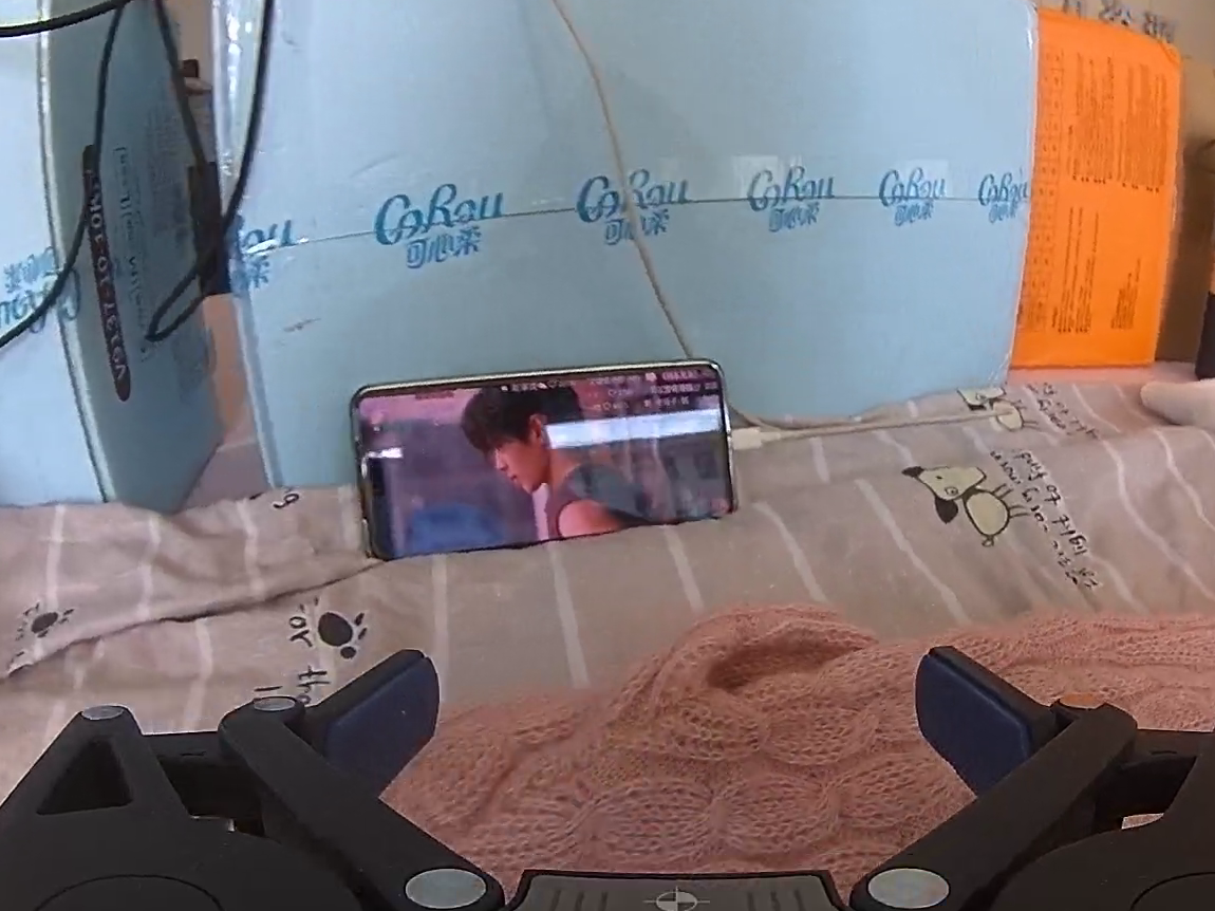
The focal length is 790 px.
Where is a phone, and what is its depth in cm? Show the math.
Location: (503, 461)
Edge pixels: (359, 474), (730, 437)
Span in pixels = √((730 - 359)² + (474 - 437)²) = 373 px
Actual span ≈ 15.6 cm
Depth = focal length × actual span / span in pixels = 790 × 15.6 / 373 = 33.0 cm
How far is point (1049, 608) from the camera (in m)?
0.27
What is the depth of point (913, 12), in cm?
36.2
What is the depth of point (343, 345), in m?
0.29
